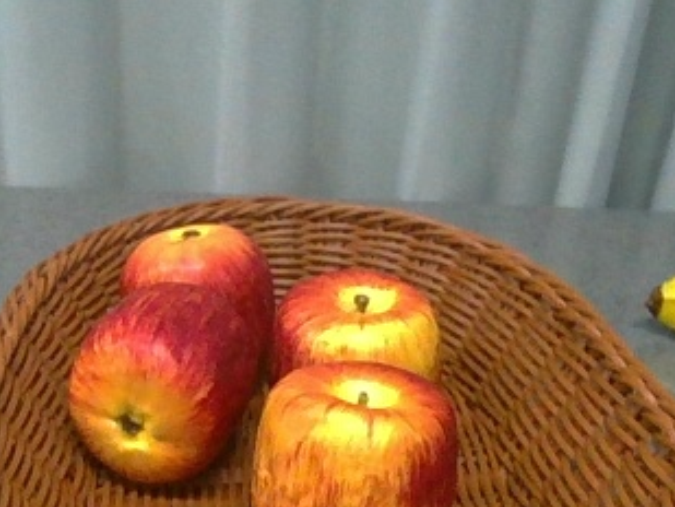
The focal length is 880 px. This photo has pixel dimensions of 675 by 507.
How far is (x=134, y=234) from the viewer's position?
1.347ft

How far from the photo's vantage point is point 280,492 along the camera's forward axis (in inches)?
10.27

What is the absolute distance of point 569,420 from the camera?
334 mm

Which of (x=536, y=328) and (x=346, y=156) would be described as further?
(x=346, y=156)

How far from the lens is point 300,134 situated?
681 mm

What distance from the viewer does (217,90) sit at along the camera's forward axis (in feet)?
2.098

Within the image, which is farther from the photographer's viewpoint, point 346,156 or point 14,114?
point 346,156

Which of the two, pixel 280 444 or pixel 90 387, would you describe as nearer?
pixel 280 444

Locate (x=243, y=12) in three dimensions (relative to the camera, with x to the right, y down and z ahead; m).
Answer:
(-0.066, -0.164, 0.618)

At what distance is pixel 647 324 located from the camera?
517 mm

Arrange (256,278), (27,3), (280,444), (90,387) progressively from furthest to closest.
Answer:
(27,3)
(256,278)
(90,387)
(280,444)

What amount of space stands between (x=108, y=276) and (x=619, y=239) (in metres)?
0.389

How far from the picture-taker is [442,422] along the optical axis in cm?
27.2

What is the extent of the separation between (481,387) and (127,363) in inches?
6.56

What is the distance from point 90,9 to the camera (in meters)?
0.631

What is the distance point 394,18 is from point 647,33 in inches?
7.12

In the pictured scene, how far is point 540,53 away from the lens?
2.234ft

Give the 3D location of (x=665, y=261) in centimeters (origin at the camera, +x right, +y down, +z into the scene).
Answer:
(21.1, 0.7, 60.8)

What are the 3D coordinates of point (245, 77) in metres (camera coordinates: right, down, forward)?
(-0.067, -0.124, 0.638)

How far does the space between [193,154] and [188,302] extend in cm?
37.5

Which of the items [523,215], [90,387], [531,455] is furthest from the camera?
[523,215]

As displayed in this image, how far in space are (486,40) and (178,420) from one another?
0.445m

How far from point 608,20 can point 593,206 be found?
13.5cm
